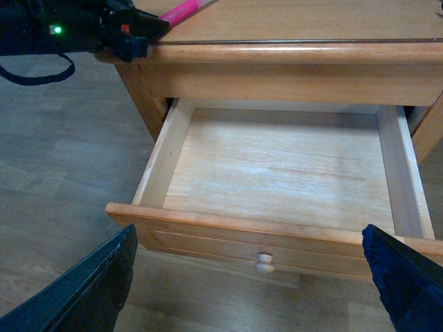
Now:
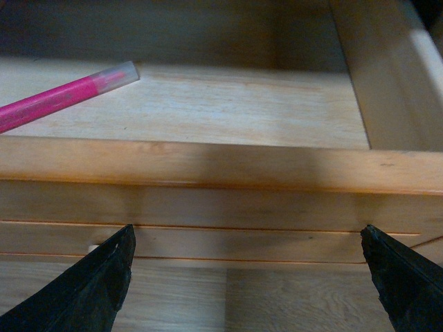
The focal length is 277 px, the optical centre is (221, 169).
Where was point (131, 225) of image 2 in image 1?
on the gripper
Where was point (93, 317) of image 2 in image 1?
on the gripper
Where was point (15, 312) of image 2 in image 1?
on the gripper
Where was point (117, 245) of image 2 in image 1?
on the gripper
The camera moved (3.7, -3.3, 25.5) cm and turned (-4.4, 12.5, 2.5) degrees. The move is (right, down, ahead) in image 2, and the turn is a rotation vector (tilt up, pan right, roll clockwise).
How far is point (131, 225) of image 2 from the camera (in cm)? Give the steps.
In image 1: it moves with the camera, so can't triangulate
Depth by eye ≈ 9.1 cm
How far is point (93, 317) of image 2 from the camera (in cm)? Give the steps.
In image 1: it moves with the camera, so can't triangulate
Depth by eye ≈ 7.4 cm
